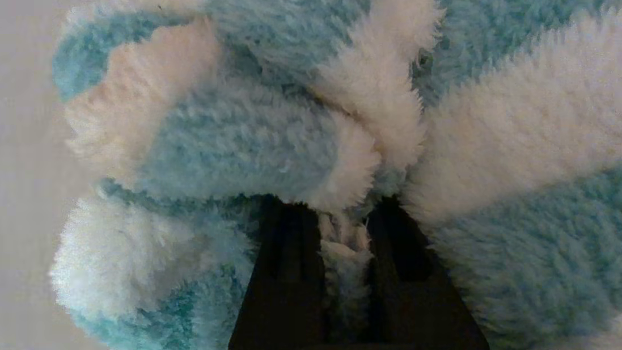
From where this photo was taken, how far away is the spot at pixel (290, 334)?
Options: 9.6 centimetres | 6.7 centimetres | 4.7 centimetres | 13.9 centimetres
6.7 centimetres

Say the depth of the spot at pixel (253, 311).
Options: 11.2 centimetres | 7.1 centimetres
7.1 centimetres

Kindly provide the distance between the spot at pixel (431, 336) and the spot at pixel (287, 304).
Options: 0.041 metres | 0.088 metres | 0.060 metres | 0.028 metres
0.028 metres

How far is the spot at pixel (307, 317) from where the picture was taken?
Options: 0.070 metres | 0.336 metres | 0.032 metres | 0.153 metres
0.070 metres

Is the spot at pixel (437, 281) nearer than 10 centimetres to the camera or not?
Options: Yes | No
Yes

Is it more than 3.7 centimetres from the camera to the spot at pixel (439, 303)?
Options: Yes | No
Yes

